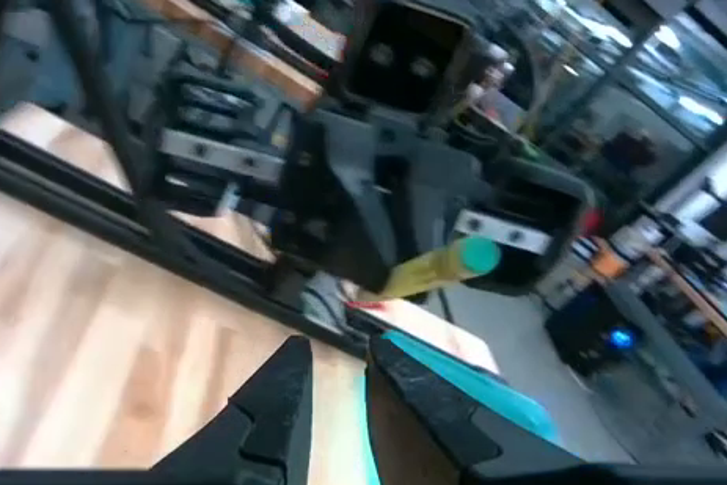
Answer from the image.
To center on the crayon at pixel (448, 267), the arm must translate right.
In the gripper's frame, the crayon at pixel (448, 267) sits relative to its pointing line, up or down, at 11 mm up.
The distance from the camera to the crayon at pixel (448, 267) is 137 mm.
